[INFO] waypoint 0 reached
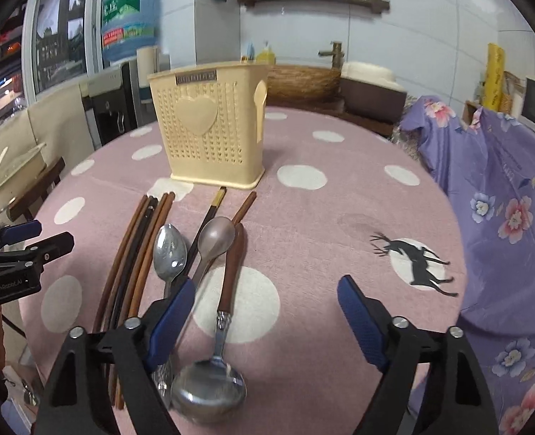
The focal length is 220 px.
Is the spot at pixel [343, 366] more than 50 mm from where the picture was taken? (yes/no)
yes
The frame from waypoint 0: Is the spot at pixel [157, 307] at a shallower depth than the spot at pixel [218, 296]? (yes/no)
yes
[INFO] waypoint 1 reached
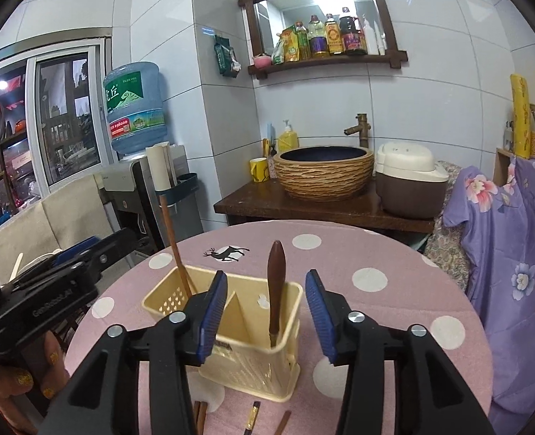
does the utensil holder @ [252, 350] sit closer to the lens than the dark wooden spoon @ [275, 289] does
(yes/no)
yes
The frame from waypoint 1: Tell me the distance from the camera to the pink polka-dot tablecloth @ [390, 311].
~293 mm
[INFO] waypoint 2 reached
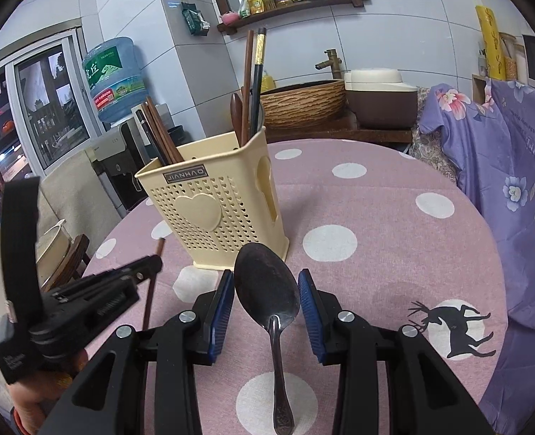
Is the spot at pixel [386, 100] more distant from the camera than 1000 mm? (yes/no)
no
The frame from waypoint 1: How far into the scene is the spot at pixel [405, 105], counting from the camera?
~744 mm
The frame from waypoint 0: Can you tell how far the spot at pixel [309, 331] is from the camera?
~142 mm
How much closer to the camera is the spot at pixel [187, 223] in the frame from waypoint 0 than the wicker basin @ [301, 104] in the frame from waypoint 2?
418 mm
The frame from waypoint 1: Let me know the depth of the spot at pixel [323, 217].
~658 mm
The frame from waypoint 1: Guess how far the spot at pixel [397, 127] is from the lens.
~811 mm
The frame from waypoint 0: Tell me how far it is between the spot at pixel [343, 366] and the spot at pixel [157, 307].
~125 mm
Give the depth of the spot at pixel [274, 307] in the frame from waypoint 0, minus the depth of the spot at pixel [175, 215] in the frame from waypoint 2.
-76 mm
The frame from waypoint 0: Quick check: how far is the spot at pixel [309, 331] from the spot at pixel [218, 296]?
~76 mm
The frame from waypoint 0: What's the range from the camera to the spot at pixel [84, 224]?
~222 mm
